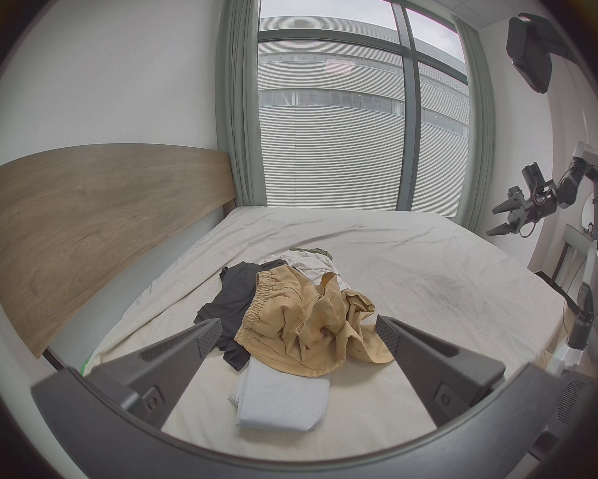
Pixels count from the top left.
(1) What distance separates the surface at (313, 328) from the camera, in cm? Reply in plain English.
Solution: The surface at (313, 328) appears at a camera distance of 28.4 centimeters.
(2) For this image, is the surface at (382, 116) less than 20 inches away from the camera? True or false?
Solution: False.
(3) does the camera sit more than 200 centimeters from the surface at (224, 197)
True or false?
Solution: False.
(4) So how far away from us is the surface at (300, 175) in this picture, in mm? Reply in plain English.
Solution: Seen from the camera, the surface at (300, 175) lies at a depth of 1439 millimeters.
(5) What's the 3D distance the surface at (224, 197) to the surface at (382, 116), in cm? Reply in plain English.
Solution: The real-world distance between the surface at (224, 197) and the surface at (382, 116) is approximately 155.9 centimeters.
